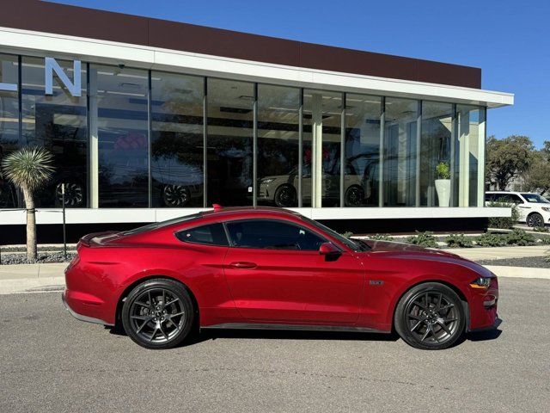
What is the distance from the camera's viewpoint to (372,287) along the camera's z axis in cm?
485

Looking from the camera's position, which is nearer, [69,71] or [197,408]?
[197,408]

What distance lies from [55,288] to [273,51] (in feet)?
34.1

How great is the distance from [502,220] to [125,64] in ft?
56.4

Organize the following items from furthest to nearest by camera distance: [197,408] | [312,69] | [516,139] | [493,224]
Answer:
[516,139] → [493,224] → [312,69] → [197,408]

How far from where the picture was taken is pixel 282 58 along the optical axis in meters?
15.2

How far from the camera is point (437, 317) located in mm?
4902

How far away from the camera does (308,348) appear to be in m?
4.93

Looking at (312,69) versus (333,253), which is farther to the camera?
(312,69)

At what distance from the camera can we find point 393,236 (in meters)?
16.0

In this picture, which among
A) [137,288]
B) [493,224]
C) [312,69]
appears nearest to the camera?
[137,288]

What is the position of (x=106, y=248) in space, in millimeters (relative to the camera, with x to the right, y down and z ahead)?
(-1781, 442, 4906)

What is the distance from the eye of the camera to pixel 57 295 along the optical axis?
7.40 meters

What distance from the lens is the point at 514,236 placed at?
14594 mm

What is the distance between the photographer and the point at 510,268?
9.97 m

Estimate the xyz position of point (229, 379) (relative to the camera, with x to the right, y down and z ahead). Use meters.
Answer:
(-0.40, 1.53, 4.11)

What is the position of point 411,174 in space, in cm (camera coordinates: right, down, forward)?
(507, -120, 1722)

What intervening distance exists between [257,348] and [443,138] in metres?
15.0

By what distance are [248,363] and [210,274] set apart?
97cm

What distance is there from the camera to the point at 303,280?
15.8 ft

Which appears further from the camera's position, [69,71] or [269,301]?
[69,71]

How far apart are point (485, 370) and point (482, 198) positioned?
1506 cm

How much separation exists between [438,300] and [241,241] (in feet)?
7.21
